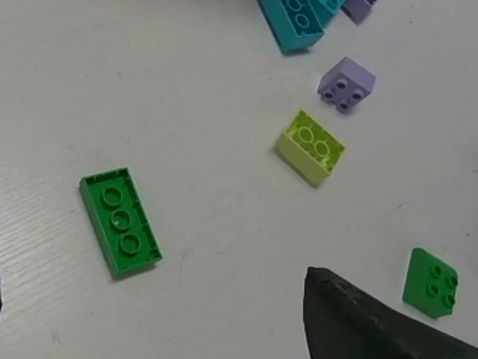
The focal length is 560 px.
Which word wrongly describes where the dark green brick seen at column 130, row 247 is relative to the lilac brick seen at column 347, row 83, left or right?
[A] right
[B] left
[A]
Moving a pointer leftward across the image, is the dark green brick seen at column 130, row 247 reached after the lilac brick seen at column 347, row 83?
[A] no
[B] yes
[B]
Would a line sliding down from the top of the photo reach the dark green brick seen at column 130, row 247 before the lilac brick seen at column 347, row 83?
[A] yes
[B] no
[B]
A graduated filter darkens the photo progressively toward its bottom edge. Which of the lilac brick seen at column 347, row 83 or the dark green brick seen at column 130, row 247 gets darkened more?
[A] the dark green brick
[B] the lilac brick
[A]
